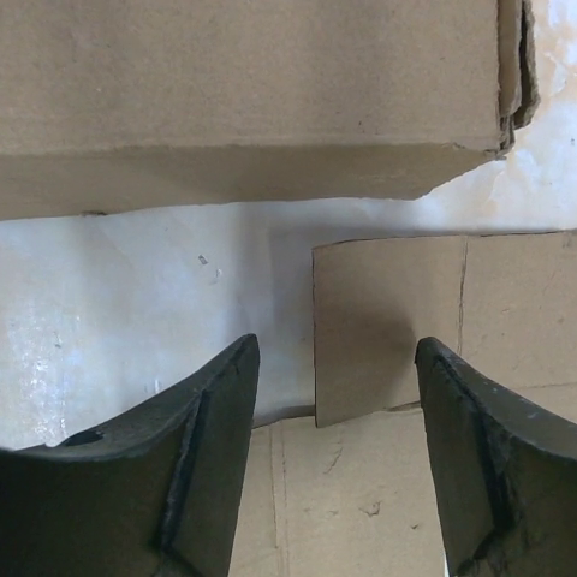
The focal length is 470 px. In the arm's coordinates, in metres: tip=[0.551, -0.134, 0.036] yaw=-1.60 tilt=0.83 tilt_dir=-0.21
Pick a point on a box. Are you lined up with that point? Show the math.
Box: at (113, 105)
Spot straight below the gripper: (339, 345)
Gap right in the picture: about -0.052 m
Gap up in the picture: about 0.057 m
Picture right, in the arm's axes = (cos(yaw), sin(yaw)) = (cos(-1.60), sin(-1.60)) = (-0.029, -1.000)
Picture up, in the arm's axes = (-sin(yaw), cos(yaw)) = (1.000, -0.029)
Move = gap right * picture right + gap up * picture up = -0.052 * (-0.029, -1.000) + 0.057 * (1.000, -0.029) = (0.059, 0.050) m
Target = tip + move = (0.551, -0.134) + (0.059, 0.050) = (0.610, -0.084) m
Distance to move = sqrt(0.059^2 + 0.050^2) = 0.077 m
Lined up (within 0.02 m)? 0.077 >= 0.02, so no
